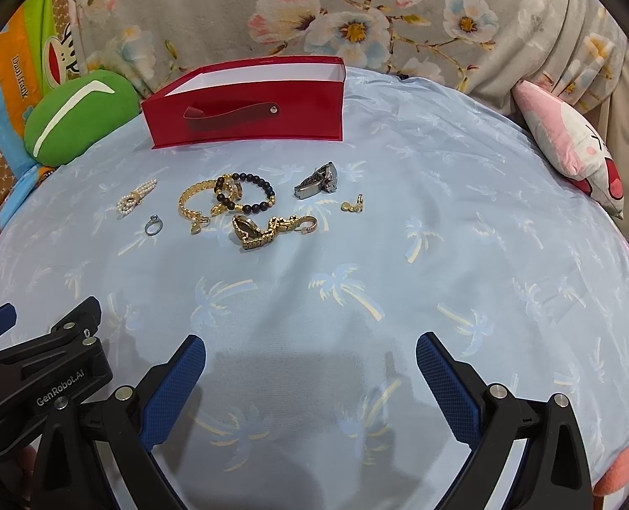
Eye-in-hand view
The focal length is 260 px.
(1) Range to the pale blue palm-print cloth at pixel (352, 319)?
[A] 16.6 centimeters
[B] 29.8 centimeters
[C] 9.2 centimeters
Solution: A
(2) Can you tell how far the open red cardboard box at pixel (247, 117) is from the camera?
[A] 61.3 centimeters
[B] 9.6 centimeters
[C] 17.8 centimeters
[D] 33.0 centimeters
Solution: D
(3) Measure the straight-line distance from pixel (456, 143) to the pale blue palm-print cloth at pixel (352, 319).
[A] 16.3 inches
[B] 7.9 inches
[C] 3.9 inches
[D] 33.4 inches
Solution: A
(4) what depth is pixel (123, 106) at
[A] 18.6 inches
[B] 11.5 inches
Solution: A
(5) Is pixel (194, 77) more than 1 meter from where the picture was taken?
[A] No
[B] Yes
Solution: A
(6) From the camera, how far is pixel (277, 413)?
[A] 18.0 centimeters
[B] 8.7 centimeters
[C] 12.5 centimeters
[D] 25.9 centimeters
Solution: C
